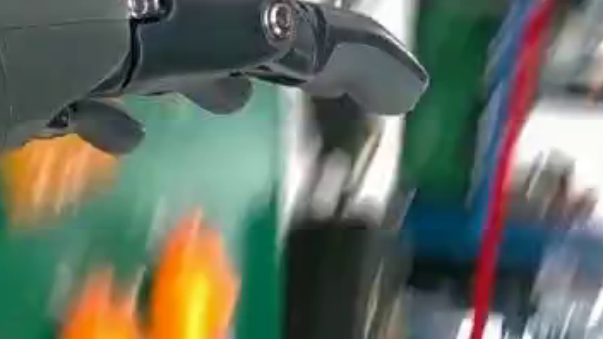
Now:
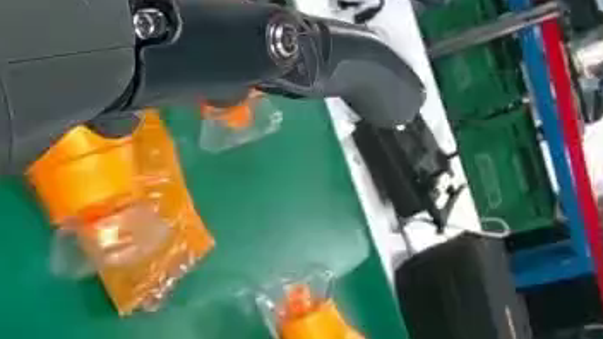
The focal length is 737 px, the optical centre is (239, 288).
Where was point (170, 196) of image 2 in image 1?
hidden
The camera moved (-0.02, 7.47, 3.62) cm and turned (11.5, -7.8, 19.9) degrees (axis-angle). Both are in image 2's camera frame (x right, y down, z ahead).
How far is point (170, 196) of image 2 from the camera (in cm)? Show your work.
Match in image 1: hidden, so can't triangulate
Estimated depth ≈ 51.0 cm
